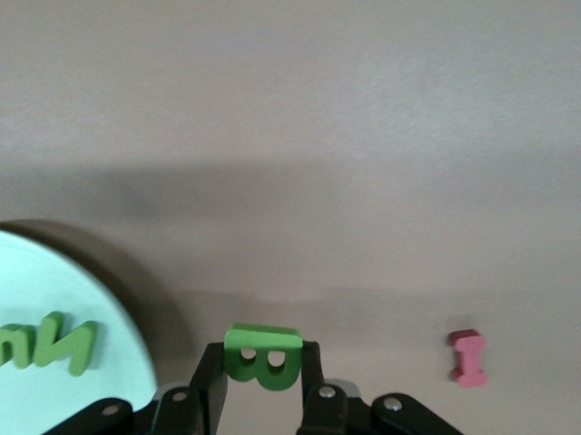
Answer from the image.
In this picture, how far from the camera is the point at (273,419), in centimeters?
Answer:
Close to 23.2 centimeters.
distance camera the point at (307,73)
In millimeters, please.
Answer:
I'd estimate 197 millimeters.
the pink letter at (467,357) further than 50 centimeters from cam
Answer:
no
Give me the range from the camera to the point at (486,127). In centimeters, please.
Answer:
The point at (486,127) sits about 20.1 centimeters away.
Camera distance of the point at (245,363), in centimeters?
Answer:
14.8 centimeters from the camera.
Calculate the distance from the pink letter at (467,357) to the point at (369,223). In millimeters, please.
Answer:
Around 97 millimeters.
